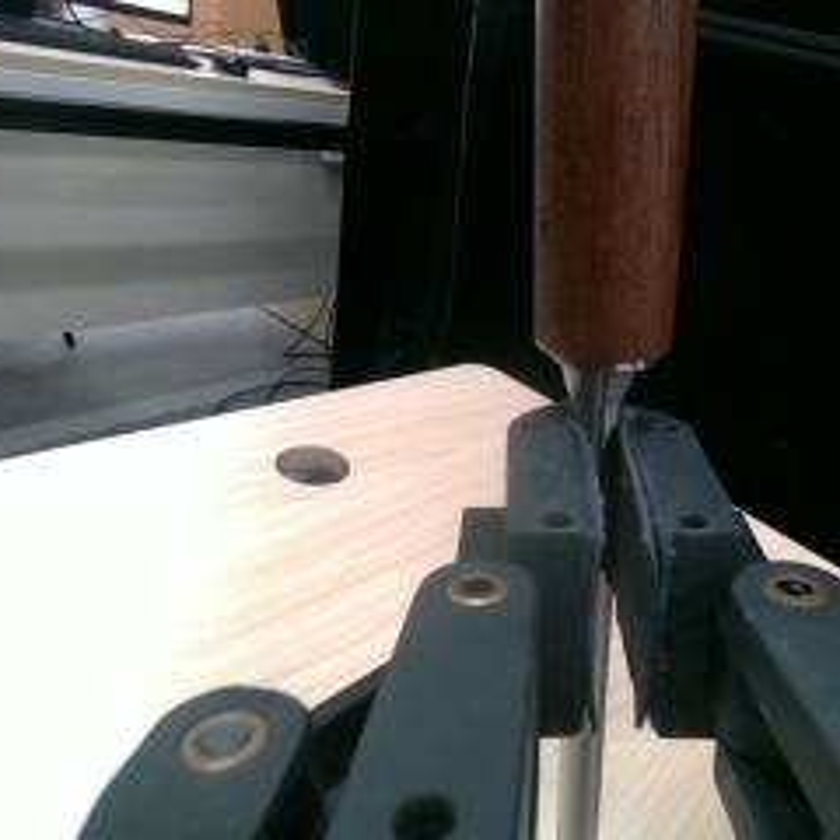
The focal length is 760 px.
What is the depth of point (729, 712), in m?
0.07
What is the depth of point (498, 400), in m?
0.67
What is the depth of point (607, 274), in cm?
9.2
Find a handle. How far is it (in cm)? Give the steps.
Location: (614, 173)
Edge pixels: (537, 183), (684, 185)
Apparent size = √((684 - 537)² + (185 - 183)²) = 147 px
Physical size ≈ 1.8 cm
Distance from the camera = focal length × physical size / apparent size = 760 × 1.8 / 147 = 9.3 cm
